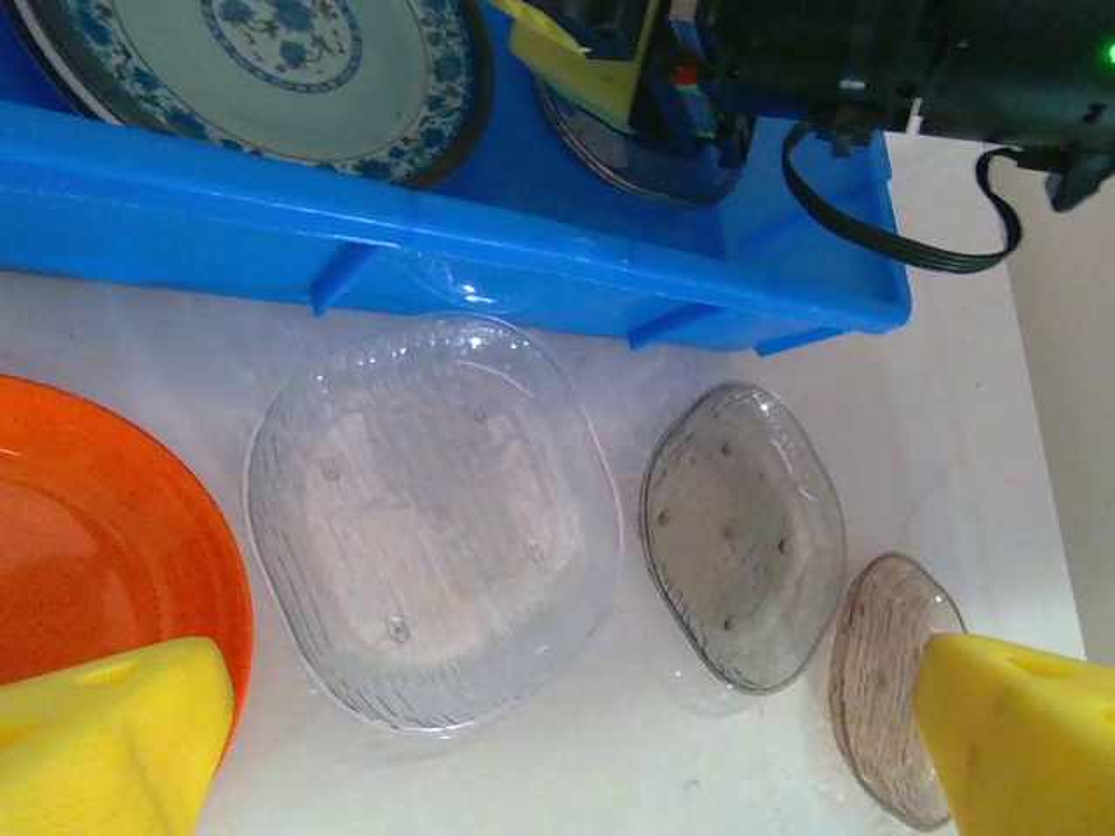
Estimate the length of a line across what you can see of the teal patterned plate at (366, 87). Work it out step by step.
Real span ≈ 14.3 cm
Edges: (67, 94), (490, 94)
Span in the image = 490 - 67 = 423 px
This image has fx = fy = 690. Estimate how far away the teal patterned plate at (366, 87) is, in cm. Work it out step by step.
Depth = focal length × real span / span in the image = 690 × 14.3 / 423 = 23.3 cm
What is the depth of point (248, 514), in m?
0.216
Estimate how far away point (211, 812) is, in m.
0.203
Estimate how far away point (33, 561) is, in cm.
18.5
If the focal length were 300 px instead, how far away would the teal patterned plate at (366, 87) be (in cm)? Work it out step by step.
Depth = focal length × real span / span in the image = 300 × 14.3 / 423 = 10.1 cm
